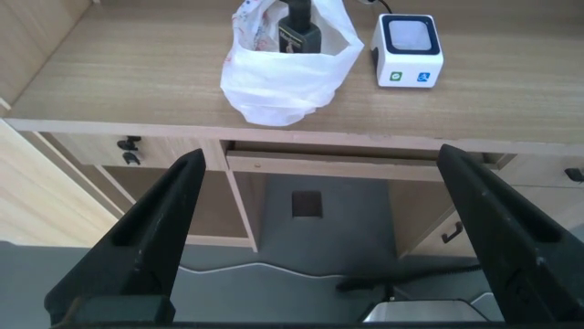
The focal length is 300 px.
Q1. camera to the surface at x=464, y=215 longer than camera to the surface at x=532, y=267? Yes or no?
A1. Yes

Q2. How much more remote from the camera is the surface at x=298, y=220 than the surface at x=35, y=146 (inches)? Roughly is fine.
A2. 24

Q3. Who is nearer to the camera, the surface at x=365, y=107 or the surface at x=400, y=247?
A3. surface at x=365, y=107

